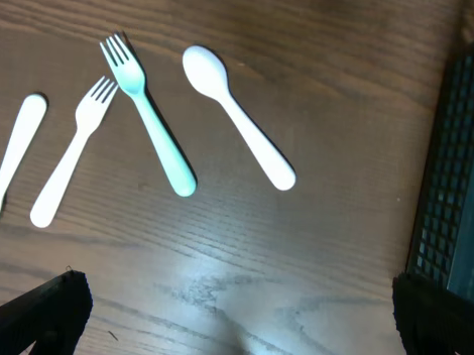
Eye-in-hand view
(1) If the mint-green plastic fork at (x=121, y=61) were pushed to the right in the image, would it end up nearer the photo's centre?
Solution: yes
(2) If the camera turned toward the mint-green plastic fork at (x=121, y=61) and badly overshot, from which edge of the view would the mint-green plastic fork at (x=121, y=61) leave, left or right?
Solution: right
